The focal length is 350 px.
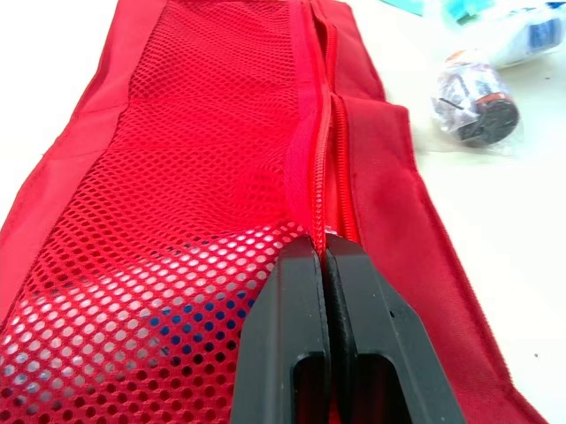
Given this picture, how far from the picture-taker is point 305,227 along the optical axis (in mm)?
104

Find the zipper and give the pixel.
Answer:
(329, 132)

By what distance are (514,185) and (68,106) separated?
22.6cm

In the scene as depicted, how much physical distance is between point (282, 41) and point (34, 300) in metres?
0.168

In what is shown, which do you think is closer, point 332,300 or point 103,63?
point 332,300

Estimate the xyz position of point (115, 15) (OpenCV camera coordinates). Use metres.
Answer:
(-0.106, -0.124, 0.215)

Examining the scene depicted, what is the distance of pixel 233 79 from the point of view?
0.554 feet

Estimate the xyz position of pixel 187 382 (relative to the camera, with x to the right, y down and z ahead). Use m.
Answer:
(-0.023, 0.041, 0.081)

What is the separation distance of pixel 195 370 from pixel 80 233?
62mm

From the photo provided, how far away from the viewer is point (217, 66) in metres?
0.173

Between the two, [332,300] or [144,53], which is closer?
[332,300]

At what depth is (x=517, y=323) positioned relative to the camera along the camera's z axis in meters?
0.112

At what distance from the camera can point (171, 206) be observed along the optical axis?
4.67 inches

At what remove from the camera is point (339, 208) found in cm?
12.1

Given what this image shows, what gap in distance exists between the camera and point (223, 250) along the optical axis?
102 mm

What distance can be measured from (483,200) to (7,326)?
173 millimetres

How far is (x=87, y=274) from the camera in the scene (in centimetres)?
10.0

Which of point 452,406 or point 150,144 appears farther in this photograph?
point 150,144
